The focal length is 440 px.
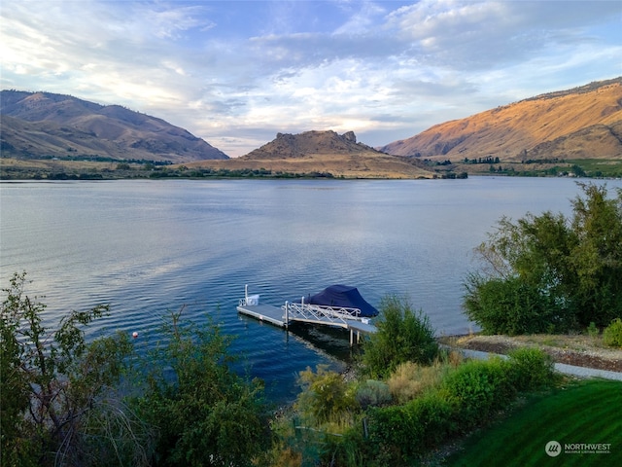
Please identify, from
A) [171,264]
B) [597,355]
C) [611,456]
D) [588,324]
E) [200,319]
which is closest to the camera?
[611,456]

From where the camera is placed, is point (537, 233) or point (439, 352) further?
point (537, 233)

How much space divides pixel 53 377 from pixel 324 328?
79.8 feet

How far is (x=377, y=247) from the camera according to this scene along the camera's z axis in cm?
5634

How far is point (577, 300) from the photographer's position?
2459 cm

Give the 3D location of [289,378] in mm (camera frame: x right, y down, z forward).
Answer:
(-1105, 7343, 22375)

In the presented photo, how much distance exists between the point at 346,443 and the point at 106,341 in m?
5.81

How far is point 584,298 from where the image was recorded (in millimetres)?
24453

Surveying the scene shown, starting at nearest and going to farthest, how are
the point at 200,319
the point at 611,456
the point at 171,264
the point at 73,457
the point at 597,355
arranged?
the point at 73,457 → the point at 611,456 → the point at 597,355 → the point at 200,319 → the point at 171,264

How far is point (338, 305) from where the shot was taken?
99.5 feet

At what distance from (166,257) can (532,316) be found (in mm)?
36836

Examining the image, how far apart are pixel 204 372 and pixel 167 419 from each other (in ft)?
3.51

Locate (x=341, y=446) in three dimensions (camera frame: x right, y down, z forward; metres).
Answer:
(0.71, 4.92, 10.25)

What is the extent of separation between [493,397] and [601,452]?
2781 millimetres

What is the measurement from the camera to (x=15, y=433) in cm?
608

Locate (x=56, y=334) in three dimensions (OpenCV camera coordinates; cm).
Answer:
(-426, 169, 742)

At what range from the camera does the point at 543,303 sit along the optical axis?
23.7 m

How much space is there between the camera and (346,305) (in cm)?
3017

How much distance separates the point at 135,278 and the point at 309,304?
1679 centimetres

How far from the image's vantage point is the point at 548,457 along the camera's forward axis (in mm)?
10523

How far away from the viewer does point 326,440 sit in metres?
10.3

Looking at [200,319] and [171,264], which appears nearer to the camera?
[200,319]

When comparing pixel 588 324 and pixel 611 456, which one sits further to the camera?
pixel 588 324
